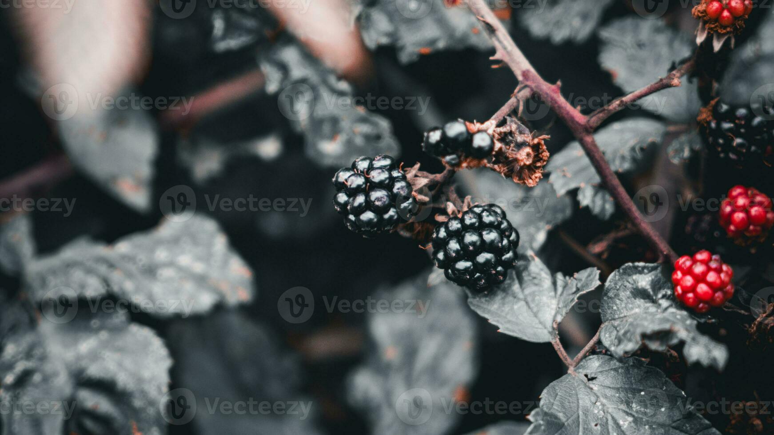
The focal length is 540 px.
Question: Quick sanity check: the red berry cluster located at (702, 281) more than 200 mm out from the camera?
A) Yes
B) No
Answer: B) No

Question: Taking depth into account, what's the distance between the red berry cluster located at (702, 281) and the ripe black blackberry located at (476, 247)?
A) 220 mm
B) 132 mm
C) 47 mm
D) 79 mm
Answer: C) 47 mm

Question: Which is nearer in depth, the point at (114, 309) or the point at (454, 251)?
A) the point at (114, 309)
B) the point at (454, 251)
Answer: B) the point at (454, 251)

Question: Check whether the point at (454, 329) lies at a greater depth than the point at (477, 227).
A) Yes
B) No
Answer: A) Yes

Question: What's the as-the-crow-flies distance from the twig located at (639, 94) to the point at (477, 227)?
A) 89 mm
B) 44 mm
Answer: B) 44 mm

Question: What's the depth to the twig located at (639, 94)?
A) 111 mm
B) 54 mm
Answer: A) 111 mm

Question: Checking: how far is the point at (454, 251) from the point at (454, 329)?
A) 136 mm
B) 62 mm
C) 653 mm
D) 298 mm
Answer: B) 62 mm

